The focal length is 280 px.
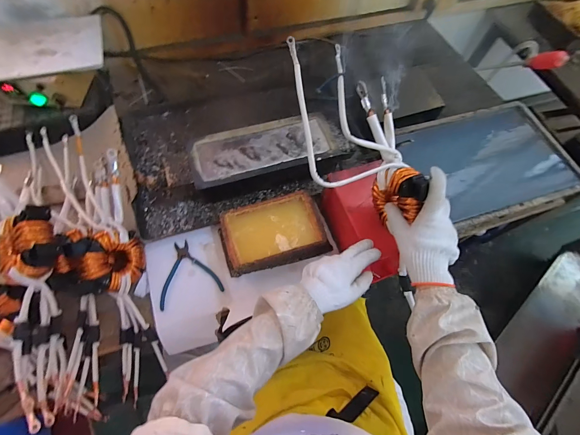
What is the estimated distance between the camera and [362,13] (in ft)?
3.235

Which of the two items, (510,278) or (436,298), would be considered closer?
(436,298)

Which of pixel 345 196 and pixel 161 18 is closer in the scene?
pixel 345 196

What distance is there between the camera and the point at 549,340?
1106 mm

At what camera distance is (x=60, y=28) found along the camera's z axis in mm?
691

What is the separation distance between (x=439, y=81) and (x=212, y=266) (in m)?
0.958

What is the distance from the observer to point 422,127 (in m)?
0.759

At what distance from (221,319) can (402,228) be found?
38.9 centimetres

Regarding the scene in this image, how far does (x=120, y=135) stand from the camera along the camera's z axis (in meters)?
0.698

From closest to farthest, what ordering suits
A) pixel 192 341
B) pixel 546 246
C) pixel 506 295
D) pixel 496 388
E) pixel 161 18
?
pixel 496 388
pixel 192 341
pixel 161 18
pixel 506 295
pixel 546 246

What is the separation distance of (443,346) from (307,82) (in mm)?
783

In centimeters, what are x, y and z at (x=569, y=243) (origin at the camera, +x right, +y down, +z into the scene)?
(145.5, 13.4, 147.4)

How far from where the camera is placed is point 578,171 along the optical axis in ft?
2.367

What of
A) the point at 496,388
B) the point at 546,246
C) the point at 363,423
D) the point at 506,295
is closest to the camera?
the point at 496,388

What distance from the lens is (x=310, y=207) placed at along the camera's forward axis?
617 mm

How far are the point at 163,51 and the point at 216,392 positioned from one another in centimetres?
94.2

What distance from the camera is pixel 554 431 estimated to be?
2.383 ft

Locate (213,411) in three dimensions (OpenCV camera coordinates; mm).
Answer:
(-88, 221, 323)

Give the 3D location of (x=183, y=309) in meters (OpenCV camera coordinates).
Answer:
(-0.223, 0.193, 0.592)

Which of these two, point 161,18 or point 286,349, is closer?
point 286,349

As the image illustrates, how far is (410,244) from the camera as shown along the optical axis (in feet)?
1.409

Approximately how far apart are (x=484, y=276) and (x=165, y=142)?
1.588 meters

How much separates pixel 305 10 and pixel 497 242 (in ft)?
4.761
